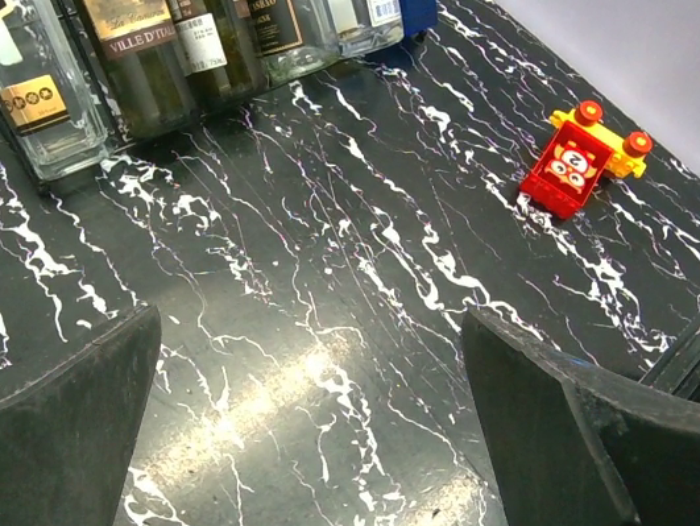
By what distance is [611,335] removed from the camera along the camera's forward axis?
20.76 inches

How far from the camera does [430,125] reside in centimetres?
60.7

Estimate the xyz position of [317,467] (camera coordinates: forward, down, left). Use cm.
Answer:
(39.2, 15.5, 2.5)

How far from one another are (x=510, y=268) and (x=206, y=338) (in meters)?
0.309

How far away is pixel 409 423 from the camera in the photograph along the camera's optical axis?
0.429 meters

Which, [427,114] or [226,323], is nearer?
[226,323]

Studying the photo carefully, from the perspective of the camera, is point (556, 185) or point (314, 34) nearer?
point (314, 34)

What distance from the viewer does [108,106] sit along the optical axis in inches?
17.42

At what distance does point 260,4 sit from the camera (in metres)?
0.497

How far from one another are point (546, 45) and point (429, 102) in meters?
0.255

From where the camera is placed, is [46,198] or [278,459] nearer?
[278,459]

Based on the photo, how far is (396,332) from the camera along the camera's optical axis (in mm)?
465

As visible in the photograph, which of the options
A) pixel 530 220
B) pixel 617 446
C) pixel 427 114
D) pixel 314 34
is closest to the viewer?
pixel 617 446

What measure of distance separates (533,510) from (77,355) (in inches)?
4.04

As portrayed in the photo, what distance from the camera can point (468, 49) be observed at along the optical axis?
70.1 centimetres

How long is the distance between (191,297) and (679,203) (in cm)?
59.2

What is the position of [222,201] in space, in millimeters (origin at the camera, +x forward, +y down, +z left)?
(484, -59, 122)

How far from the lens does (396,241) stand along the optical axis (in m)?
0.513

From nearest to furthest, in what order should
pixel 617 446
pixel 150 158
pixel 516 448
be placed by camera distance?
pixel 617 446, pixel 516 448, pixel 150 158

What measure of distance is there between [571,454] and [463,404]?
364 millimetres

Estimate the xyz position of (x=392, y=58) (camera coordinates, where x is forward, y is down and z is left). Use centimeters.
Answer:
(65.0, -25.7, -5.3)

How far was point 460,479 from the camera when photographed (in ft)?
1.370

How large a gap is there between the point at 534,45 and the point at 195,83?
0.506 m
